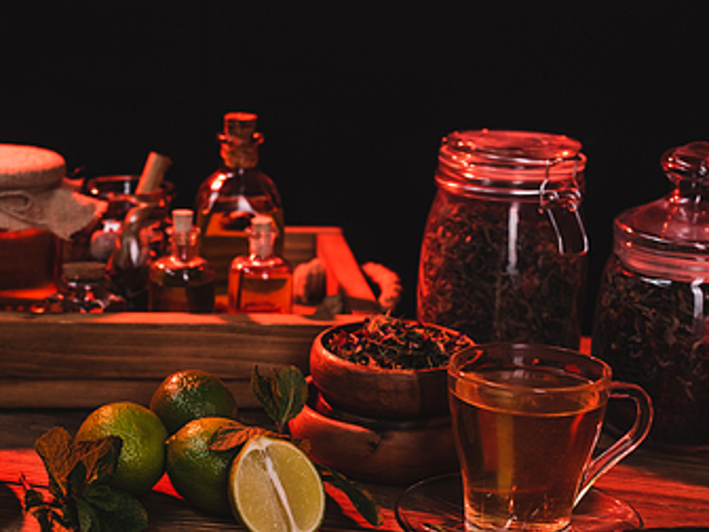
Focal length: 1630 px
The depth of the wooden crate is 99.9 centimetres.
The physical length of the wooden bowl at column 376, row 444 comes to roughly 9.5 centimetres.
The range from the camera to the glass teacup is 81.6 centimetres.
